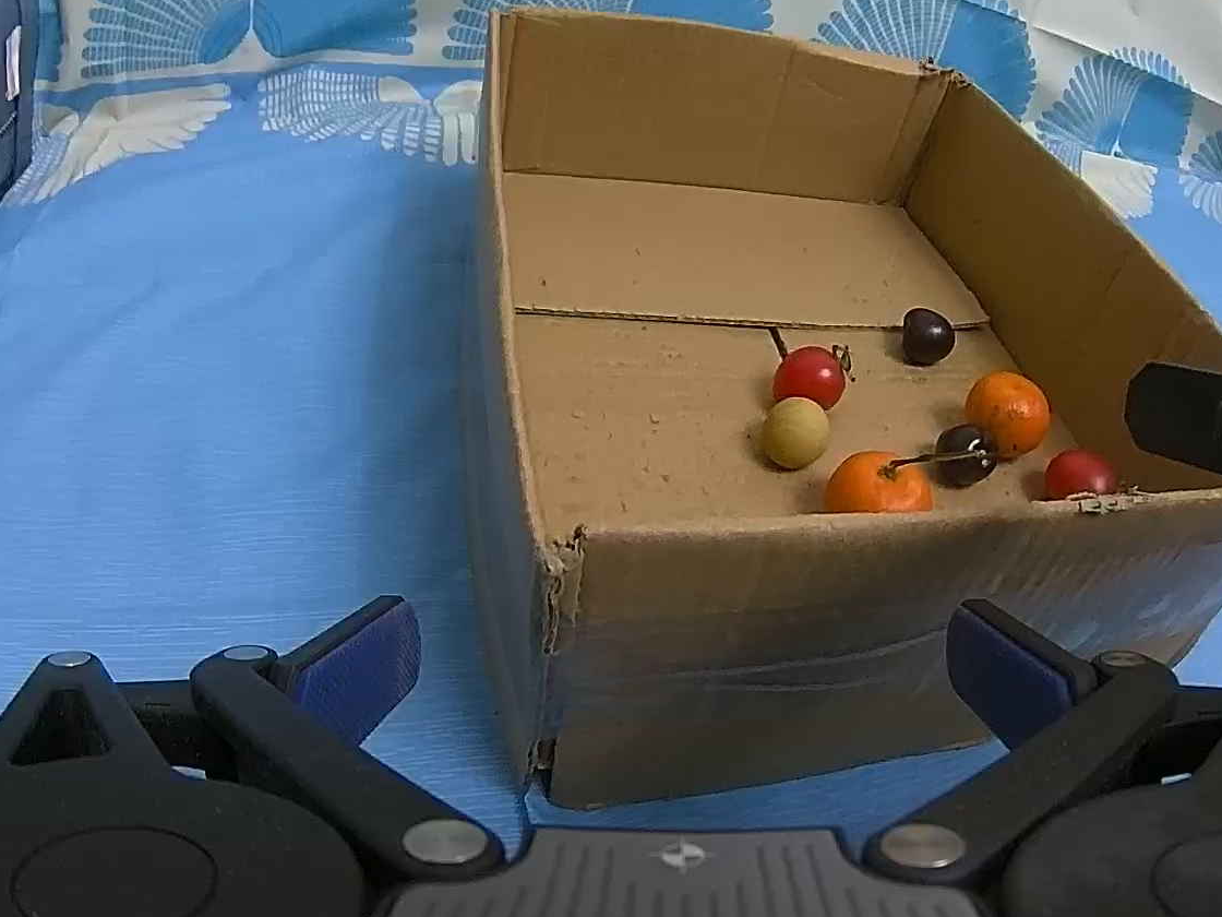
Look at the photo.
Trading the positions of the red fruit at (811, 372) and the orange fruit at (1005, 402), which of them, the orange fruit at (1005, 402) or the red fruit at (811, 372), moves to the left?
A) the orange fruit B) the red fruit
A)
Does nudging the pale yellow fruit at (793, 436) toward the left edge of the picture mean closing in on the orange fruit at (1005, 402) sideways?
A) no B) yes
A)
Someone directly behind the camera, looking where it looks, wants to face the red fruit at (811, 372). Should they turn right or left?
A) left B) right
B)
